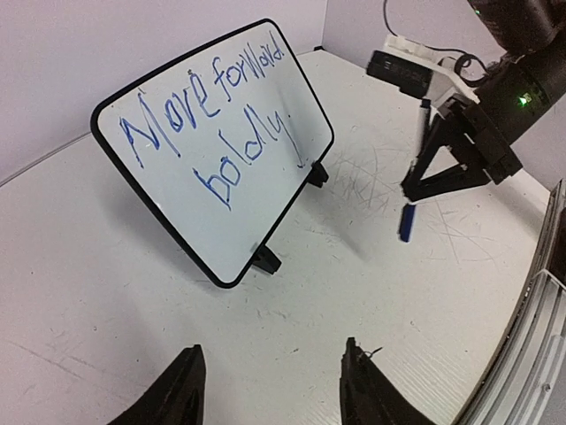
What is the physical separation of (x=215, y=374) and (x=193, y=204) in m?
0.167

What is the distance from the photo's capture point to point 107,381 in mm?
242

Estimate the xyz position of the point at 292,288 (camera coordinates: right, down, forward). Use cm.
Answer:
(1.9, 9.0, 32.7)

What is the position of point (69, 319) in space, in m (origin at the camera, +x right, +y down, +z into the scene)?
(-0.241, 0.131, 0.279)

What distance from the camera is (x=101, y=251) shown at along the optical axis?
34.1cm

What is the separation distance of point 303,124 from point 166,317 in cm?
29.7

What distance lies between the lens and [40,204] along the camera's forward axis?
386 mm

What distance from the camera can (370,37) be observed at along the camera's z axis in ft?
2.279

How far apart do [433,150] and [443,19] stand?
0.528 metres

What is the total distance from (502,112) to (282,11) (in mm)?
663

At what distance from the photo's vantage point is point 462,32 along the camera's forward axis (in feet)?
1.615

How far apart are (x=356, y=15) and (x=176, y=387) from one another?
87.9 centimetres

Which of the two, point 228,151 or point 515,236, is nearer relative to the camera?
point 228,151

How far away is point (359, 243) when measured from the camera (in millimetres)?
369

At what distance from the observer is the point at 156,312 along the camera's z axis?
298mm

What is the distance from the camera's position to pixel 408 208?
0.276 m

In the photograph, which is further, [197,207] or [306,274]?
[306,274]

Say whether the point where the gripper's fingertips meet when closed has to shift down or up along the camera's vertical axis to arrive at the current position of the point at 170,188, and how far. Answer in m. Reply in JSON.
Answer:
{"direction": "up", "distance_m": 0.068}

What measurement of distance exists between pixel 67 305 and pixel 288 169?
1.057ft

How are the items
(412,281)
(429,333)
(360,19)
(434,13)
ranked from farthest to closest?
(360,19), (434,13), (412,281), (429,333)

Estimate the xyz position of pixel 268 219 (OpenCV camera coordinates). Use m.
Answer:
(-0.008, 0.013, 0.337)

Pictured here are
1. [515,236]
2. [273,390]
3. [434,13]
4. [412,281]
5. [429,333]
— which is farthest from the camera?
[434,13]

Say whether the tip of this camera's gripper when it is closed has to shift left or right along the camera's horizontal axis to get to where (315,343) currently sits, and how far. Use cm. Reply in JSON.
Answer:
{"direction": "right", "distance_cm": 4.0}

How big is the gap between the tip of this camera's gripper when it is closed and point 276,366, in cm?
20.5

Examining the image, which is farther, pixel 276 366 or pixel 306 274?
pixel 306 274

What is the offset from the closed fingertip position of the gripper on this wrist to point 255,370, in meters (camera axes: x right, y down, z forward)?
(-0.020, 0.108, 0.172)

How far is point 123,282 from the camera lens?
0.318m
